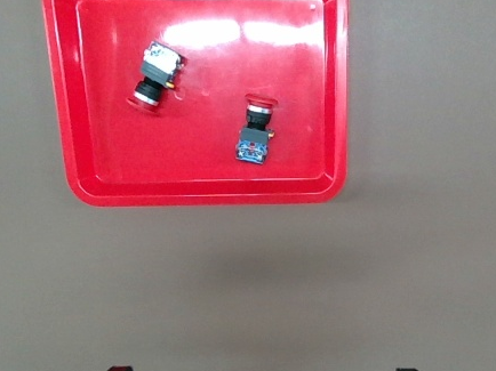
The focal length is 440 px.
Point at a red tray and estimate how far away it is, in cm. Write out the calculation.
Location: (256, 29)
Opposite edges: (53, 86), (346, 84)
Span in the image = sqrt((346 - 53)**2 + (86 - 84)**2) = 293 px
Real span ~ 33.3 cm
Depth = focal length * real span / span in the image = 440 * 33.3 / 293 = 50.0 cm
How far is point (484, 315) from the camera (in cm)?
61.2
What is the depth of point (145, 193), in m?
0.539
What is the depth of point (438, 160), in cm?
55.7
